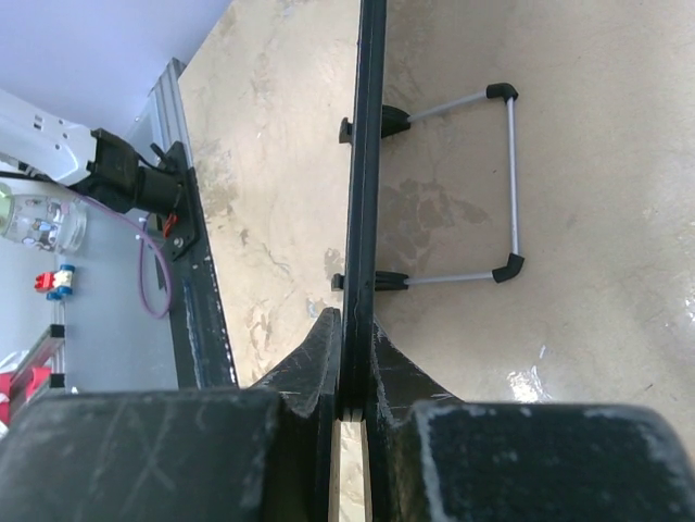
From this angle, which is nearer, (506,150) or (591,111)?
(591,111)

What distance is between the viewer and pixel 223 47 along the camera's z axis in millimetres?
664

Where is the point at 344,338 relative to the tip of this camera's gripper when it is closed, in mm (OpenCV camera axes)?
(-1, -1, -47)

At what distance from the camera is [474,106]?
35.7cm

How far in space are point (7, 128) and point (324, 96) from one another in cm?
33.8

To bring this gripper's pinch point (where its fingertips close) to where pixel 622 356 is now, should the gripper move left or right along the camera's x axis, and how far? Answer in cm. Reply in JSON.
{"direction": "right", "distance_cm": 16.4}

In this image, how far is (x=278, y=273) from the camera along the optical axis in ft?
1.583

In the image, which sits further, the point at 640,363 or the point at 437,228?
the point at 437,228

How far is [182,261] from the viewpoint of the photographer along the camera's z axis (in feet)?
2.029

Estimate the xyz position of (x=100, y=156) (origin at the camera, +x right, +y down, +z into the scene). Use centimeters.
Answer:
(-32.0, -14.0, 52.9)

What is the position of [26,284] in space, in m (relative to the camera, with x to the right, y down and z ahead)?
(-0.811, 0.041, 1.038)

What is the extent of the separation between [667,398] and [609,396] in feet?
0.095

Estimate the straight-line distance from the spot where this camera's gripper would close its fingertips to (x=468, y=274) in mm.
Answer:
203

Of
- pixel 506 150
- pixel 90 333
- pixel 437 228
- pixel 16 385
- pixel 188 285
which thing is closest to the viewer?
pixel 506 150

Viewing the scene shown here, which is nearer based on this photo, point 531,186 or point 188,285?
point 531,186

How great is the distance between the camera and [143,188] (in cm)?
59.2

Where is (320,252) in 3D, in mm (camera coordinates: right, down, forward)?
(-37, -16, 444)

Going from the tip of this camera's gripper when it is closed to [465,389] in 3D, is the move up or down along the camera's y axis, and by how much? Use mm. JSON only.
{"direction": "down", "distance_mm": 73}

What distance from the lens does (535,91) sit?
1.060ft

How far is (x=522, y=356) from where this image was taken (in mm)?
296

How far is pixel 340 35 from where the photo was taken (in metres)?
0.483

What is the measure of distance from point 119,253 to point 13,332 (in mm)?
486

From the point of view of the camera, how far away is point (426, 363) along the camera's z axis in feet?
1.128

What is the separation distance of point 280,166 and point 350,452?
32.7cm

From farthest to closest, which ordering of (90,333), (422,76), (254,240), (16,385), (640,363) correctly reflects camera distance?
(16,385) > (90,333) > (254,240) > (422,76) > (640,363)

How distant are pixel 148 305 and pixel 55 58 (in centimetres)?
44.9

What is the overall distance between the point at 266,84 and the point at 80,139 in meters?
0.238
